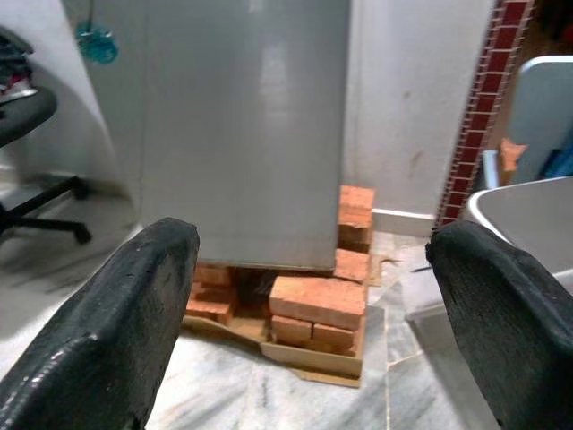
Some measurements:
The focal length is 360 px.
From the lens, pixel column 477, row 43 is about 855 mm away.
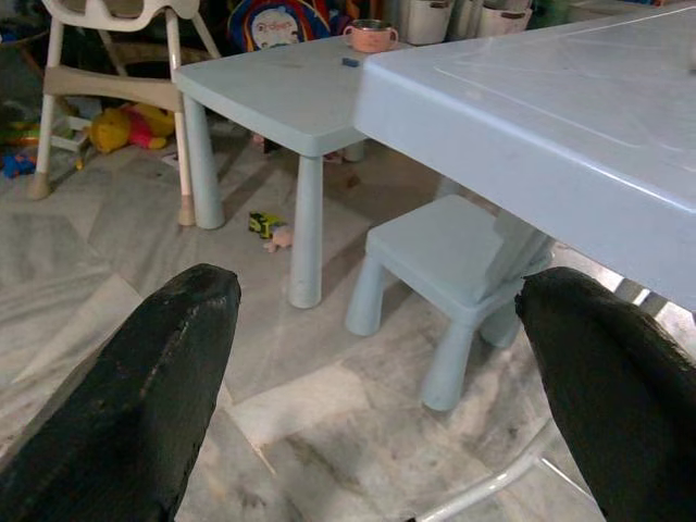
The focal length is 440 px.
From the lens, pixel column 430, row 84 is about 273 mm away.
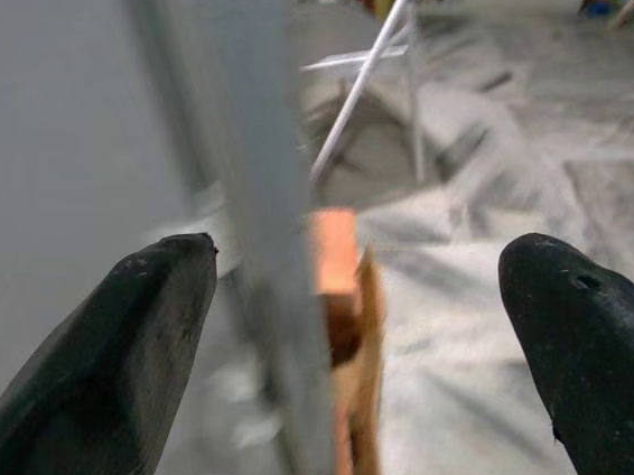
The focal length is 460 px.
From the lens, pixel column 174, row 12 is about 128 mm away.
